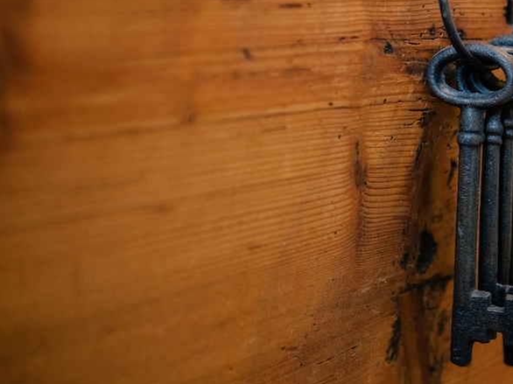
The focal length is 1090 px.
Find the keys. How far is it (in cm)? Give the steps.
Location: (495, 194)
Opposite edges: (495, 39), (506, 362)
Size in pixels = √((506 - 495)² + (362 - 39)²) = 323 px
Actual size ≈ 12.5 cm
Depth = focal length × actual size / size in pixels = 1090 × 12.5 / 323 = 42.2 cm
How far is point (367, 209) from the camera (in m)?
0.432
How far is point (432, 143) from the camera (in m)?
0.450
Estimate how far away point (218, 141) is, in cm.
38.2
